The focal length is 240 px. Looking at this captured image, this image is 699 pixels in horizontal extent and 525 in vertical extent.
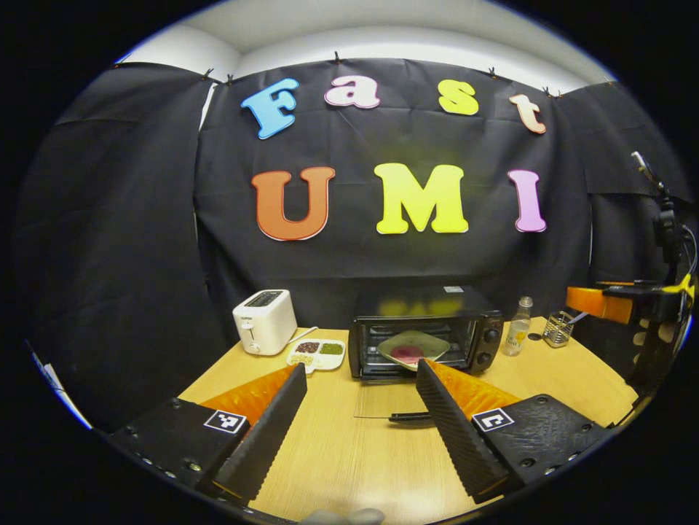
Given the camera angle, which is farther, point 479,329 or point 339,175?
point 339,175

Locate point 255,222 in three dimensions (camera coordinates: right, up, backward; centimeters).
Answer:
(-32.7, 15.7, -75.4)

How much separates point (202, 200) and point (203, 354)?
654mm

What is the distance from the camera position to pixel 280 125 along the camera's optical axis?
27.31 inches

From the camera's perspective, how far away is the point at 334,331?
0.74 m

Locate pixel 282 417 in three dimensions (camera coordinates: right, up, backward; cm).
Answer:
(-3.5, -8.8, -8.9)

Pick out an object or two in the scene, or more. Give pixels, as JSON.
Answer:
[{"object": "electric oven", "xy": [425, 328]}, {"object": "light wooden table", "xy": [365, 452]}, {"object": "glass door", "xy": [389, 399]}, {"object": "desk", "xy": [555, 372]}]

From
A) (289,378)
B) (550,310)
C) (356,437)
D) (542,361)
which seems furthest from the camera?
(550,310)

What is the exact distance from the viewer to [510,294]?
0.72 metres

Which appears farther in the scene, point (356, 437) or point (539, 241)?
point (539, 241)

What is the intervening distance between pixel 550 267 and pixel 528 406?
973 mm

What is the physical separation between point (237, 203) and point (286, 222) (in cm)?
20.4

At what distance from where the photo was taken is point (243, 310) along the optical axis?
54.1 centimetres

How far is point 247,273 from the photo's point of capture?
77.7 cm

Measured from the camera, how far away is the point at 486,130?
649mm

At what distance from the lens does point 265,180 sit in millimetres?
729

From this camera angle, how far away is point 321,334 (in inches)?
27.93

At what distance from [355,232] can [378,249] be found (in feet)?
0.32
